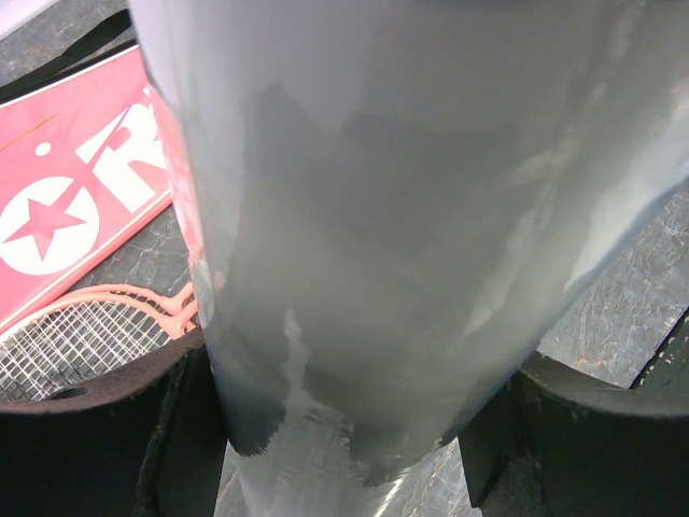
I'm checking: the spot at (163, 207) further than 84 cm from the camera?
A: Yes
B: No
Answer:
B
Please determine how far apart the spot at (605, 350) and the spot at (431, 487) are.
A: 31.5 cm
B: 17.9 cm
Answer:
B
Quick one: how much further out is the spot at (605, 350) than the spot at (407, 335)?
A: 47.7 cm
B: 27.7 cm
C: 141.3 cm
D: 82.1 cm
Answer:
B
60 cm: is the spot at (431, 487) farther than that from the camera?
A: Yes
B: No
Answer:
B
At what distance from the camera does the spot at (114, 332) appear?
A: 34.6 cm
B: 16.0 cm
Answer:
A
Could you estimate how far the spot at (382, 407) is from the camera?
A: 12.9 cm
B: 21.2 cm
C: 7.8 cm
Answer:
C
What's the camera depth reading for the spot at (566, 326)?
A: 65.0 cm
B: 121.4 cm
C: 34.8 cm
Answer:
C
